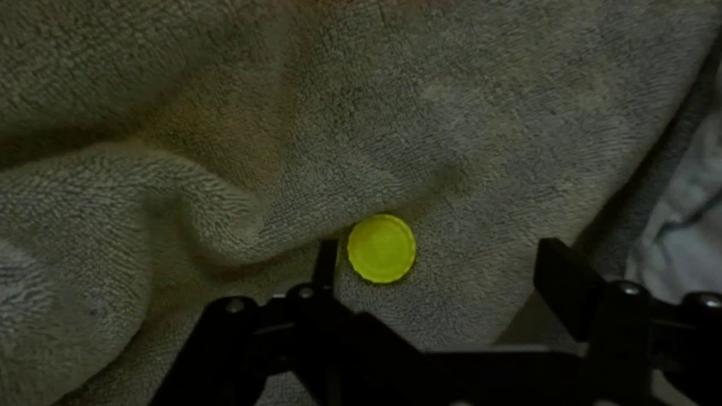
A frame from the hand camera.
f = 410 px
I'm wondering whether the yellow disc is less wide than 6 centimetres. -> yep
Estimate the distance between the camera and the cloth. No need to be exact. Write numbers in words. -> eighteen centimetres
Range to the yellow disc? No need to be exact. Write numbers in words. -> eighteen centimetres
